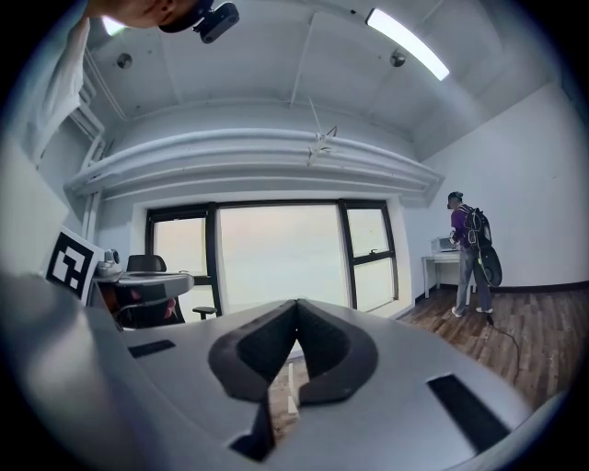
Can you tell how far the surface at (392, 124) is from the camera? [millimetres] 2011
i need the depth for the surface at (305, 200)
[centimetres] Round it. 183
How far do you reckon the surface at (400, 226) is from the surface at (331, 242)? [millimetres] 1180
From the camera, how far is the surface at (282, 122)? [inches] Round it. 59
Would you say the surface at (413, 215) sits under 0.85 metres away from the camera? no
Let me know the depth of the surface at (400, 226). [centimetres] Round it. 188
